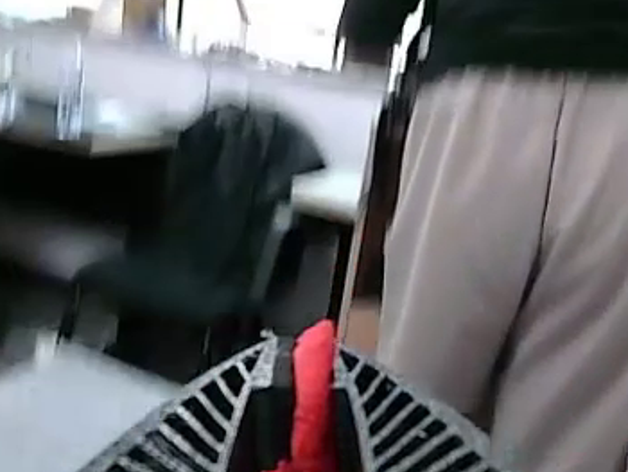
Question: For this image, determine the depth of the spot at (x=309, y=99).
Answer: 211.7 cm

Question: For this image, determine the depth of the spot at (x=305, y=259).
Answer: 186.1 cm

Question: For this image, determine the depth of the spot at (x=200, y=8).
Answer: 233.7 cm

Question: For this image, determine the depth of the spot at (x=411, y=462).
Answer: 10.0 cm

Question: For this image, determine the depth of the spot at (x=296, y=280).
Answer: 188.1 cm

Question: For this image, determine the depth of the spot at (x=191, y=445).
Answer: 10.6 cm

